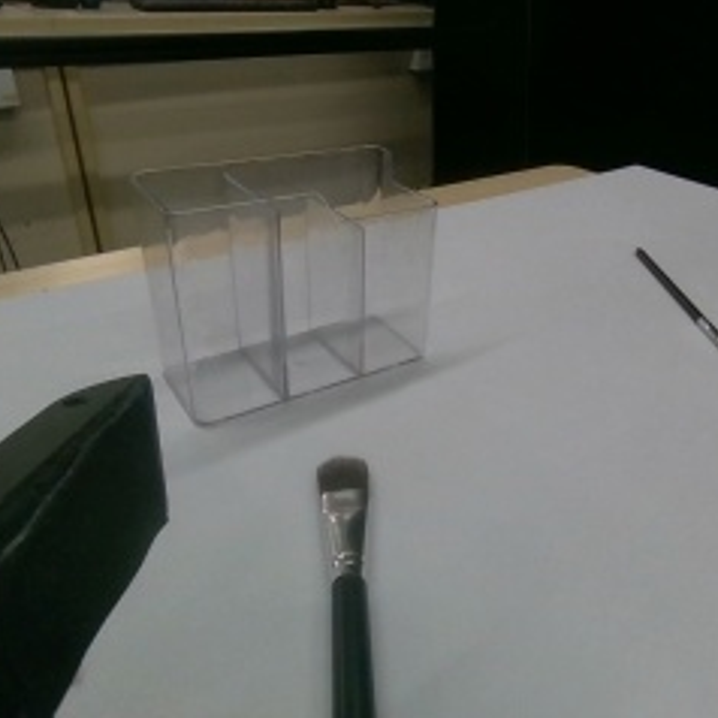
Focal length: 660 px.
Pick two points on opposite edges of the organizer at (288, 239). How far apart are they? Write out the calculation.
True size ≈ 11.3 cm
Edges: (278, 159), (313, 389)
Size in the image = √((313 − 278)² + (389 − 159)²) = 233 px
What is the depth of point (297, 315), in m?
0.293
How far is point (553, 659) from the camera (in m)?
0.203
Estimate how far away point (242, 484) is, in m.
0.264
